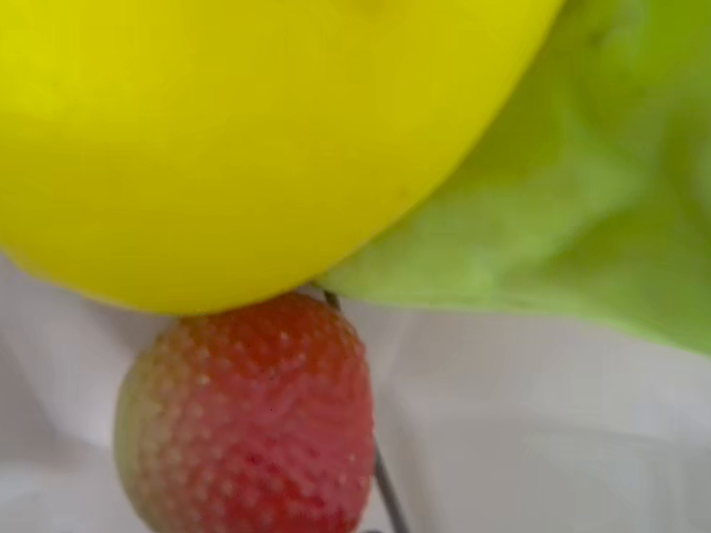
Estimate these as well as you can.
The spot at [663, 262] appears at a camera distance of 62 mm.
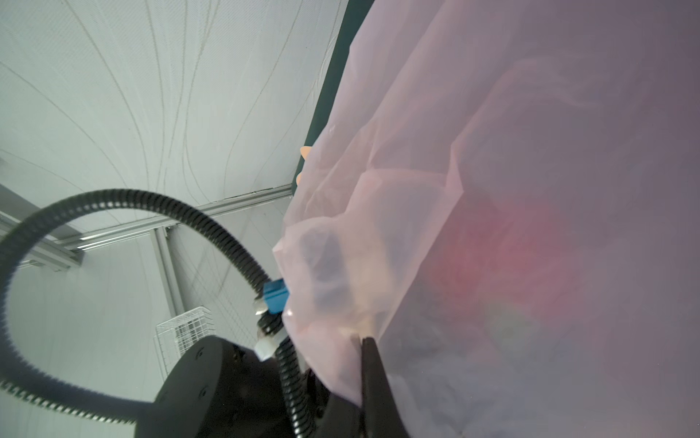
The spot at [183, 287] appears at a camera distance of 679 mm.
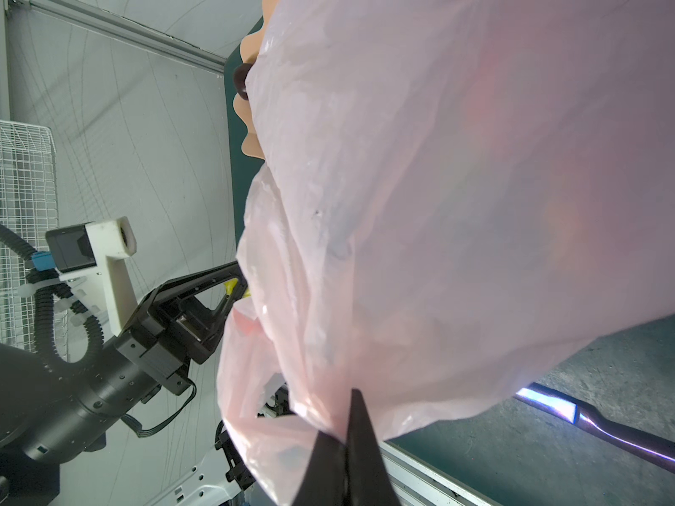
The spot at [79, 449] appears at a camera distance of 239 mm.
